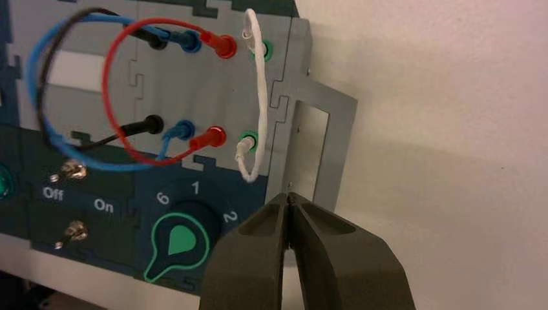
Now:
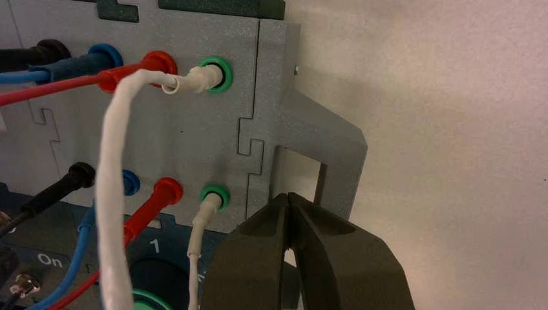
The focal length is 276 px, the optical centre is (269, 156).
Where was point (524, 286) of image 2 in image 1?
[481, 232]
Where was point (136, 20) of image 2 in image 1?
[215, 17]
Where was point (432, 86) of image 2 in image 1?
[399, 71]
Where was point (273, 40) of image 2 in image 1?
[298, 33]
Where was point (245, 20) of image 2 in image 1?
[283, 18]
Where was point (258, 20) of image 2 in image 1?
[291, 19]
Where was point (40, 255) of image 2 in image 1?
[97, 200]
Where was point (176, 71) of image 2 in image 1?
[236, 48]
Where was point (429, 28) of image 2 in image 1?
[395, 33]
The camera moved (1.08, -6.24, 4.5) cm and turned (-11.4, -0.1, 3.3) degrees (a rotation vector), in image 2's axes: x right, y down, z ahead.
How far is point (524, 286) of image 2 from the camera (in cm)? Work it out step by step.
In image 1: (481, 232)
Lens distortion: small
With the camera's turn undone = (481, 232) rotated by (11.4, 0.1, -3.3) degrees = (478, 164)
Shift in y = 164 - 286 = -122 px
Pixels from centre = 164 - 156 = 8 px
Depth = (focal length * move down - pixels from centre * move ahead) / shift = (276 * (-6.24) - 8 * 4.5) / (-122) = (-1722.24 - 36) / (-122) = -1758.24 / (-122) = 14.4 cm
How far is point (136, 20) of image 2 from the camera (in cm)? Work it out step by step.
In image 1: (215, 17)
Lens distortion: small
With the camera's turn undone = (215, 17) rotated by (11.4, 0.1, -3.3) degrees = (198, -57)
Shift in y = -57 - 20 = -77 px
Pixels from centre = -57 - 156 = -213 px
Depth = (focal length * move down - pixels from centre * move ahead) / shift = (276 * (-6.24) - (-213) * 4.5) / (-77) = (-1722.24 - (-958.5)) / (-77) = -763.74 / (-77) = 9.9 cm
